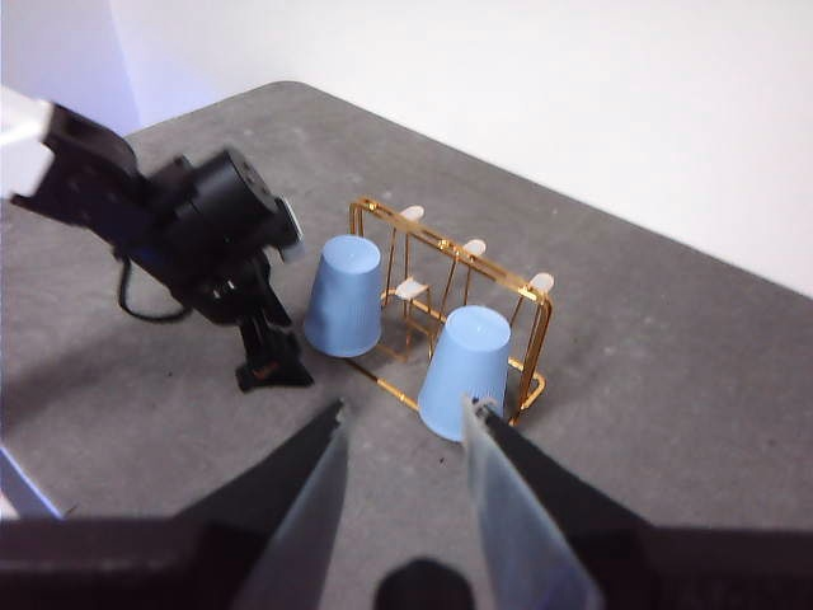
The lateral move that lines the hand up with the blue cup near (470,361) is 0.045 meters to the right.
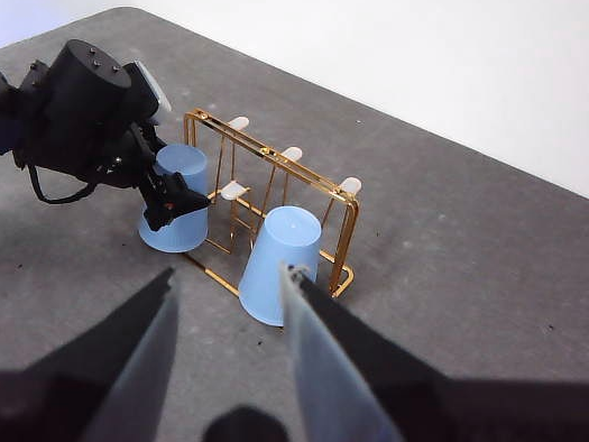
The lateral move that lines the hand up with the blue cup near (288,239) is 0.047 meters to the right.
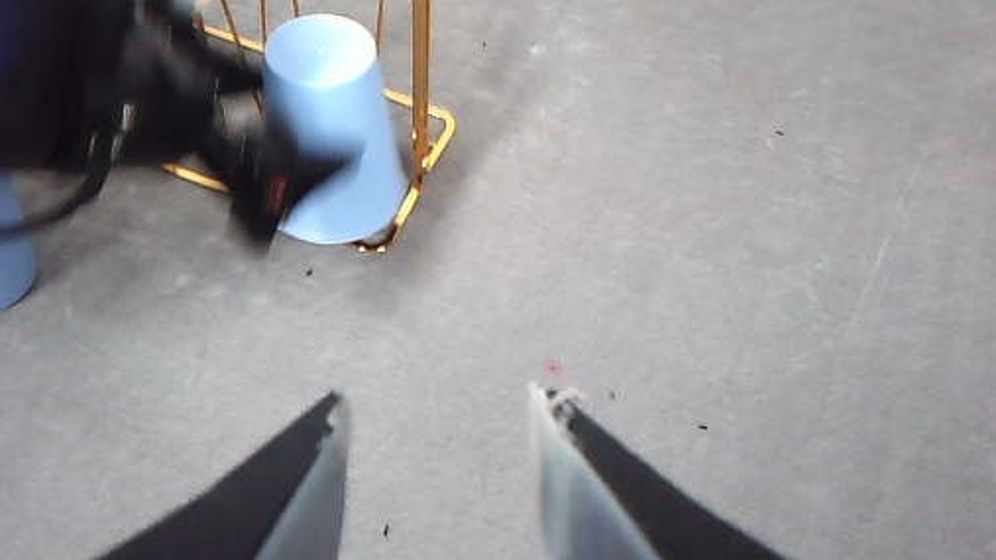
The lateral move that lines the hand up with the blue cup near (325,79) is 0.064 meters to the left.
